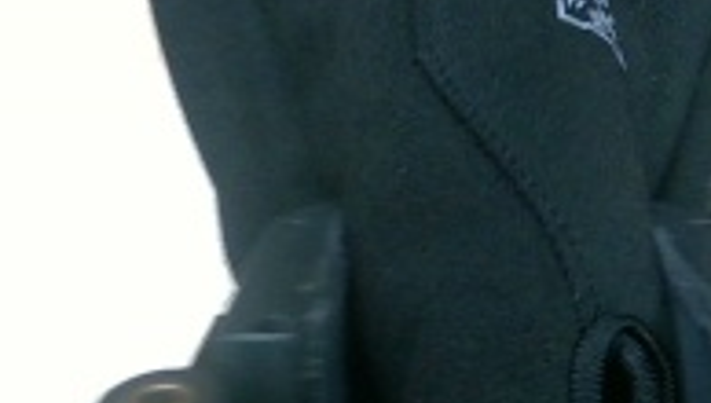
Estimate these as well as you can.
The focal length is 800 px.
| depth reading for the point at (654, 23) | 11 centimetres. |
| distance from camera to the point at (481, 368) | 9 centimetres. |
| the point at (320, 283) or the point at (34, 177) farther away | The point at (34, 177). |
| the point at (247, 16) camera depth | 12 centimetres. |
